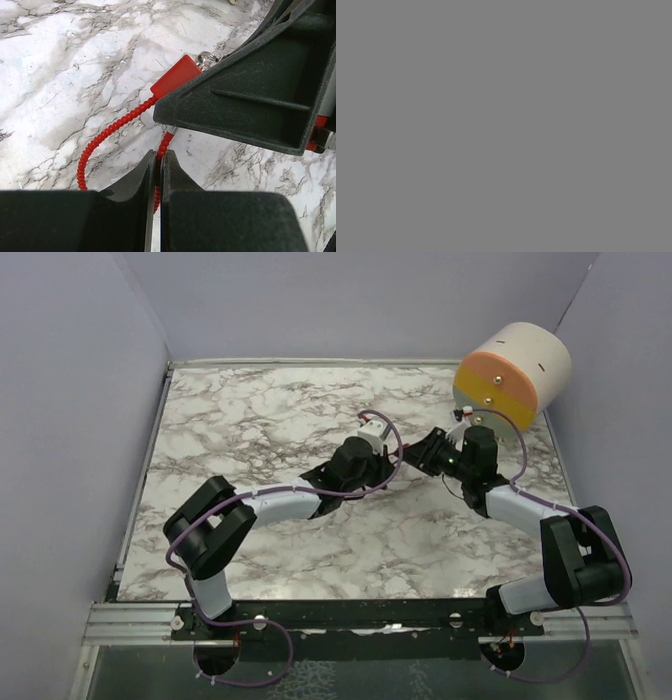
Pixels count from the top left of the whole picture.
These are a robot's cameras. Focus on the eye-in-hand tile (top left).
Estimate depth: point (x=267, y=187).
Estimated at 30.5 cm.
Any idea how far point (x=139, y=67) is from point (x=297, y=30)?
Somewhere around 21.2 cm.
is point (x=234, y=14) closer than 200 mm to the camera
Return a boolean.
false
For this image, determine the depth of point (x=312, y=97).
Approximately 9.7 cm.
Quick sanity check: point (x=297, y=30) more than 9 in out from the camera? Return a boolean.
false
